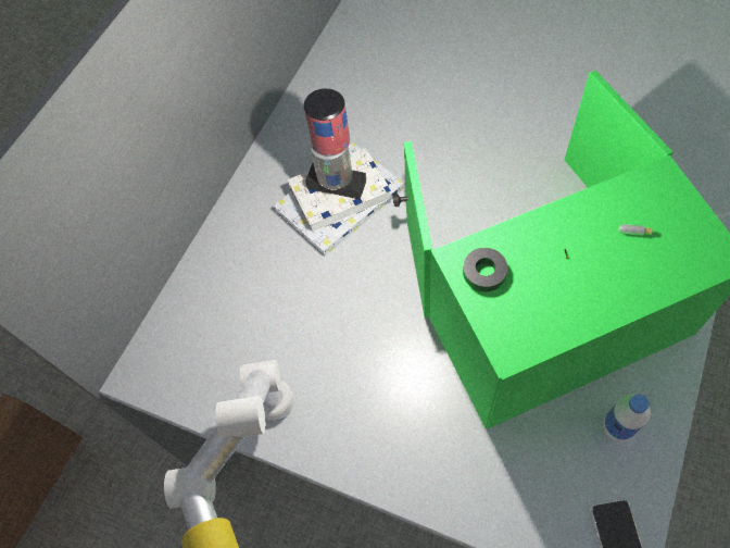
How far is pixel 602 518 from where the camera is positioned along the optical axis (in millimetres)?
1187

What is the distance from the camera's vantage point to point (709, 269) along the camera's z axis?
1.097m

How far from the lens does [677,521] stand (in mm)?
1983

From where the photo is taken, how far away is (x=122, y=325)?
1373 millimetres

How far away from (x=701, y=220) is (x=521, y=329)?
367 millimetres

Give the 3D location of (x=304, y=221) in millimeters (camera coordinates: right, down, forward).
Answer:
(-126, -110, 1492)

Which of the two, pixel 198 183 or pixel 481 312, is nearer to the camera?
pixel 481 312

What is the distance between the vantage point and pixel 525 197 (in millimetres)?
1507

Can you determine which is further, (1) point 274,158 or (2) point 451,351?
(1) point 274,158

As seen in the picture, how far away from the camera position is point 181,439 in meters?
1.799

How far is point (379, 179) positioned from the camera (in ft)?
4.885

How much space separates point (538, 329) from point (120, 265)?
0.749 m

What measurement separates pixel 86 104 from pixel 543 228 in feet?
2.413

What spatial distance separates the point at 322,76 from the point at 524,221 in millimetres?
760

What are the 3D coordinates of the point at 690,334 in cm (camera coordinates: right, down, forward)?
(62.0, 11.5, 131.4)

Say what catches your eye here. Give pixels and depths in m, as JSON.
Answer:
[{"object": "can", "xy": [327, 121], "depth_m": 1.259}, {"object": "plug", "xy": [634, 229], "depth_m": 1.123}, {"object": "bottle", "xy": [627, 416], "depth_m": 1.161}, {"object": "book", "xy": [337, 206], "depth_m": 1.466}]

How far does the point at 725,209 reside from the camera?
1457 mm
